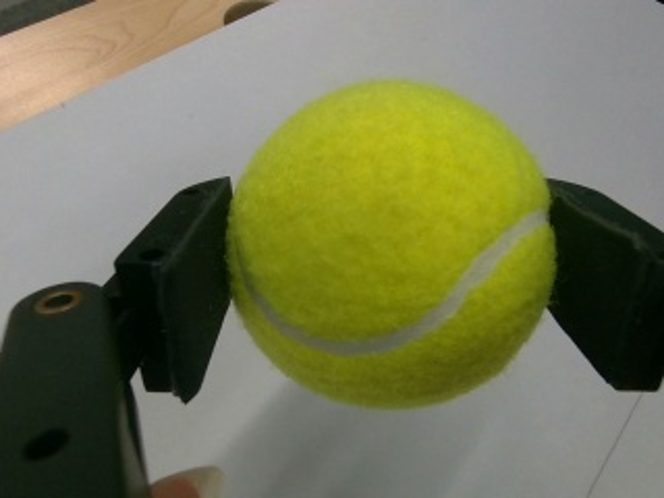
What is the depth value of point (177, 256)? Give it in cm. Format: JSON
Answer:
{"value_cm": 7.6}
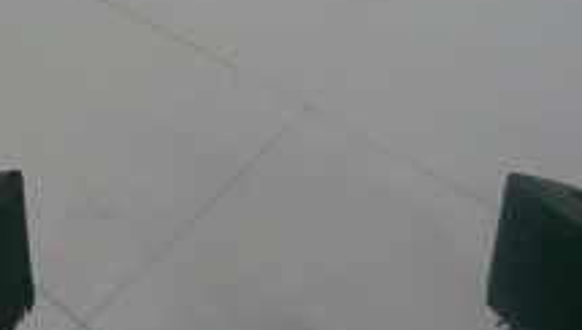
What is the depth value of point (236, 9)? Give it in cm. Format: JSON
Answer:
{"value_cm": 21.2}
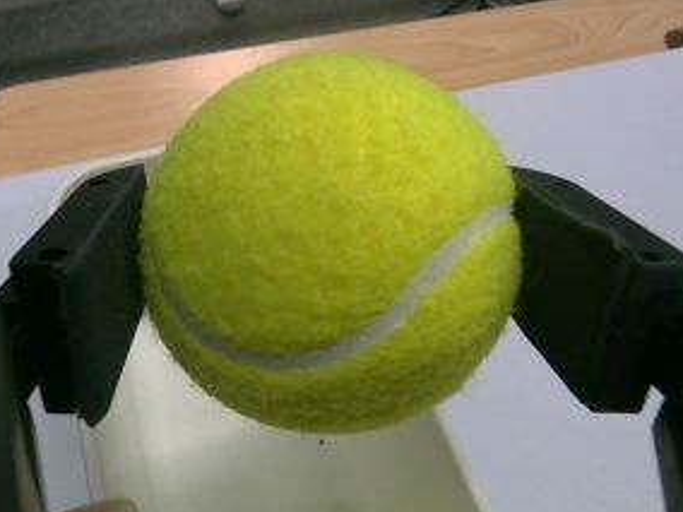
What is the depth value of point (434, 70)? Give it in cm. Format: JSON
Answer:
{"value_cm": 40.3}
